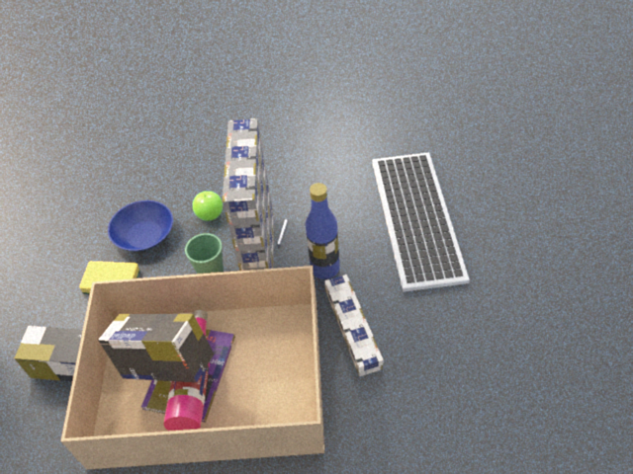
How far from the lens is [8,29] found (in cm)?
198.1

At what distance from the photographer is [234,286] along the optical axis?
49.52 inches

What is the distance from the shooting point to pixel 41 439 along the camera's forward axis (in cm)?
117.5

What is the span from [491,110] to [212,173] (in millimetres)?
683

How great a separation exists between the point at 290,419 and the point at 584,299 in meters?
0.596

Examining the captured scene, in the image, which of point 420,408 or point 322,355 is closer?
point 420,408

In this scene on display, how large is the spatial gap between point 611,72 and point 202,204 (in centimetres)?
106.9

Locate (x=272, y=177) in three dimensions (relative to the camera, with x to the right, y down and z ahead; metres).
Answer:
(-0.100, -0.135, 1.538)

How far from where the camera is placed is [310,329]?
50.30 inches

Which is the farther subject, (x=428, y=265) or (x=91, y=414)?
(x=428, y=265)

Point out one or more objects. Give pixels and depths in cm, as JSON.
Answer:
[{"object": "box", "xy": [248, 197], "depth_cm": 111.8}]

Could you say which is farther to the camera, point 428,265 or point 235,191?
point 428,265

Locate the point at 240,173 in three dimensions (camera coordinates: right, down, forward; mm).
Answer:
(-128, -108, 1153)

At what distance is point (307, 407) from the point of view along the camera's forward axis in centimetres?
117.9

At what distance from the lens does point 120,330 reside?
113.4 cm

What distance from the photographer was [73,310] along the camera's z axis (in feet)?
4.400

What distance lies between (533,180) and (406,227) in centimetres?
31.7

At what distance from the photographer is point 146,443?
1.066 metres
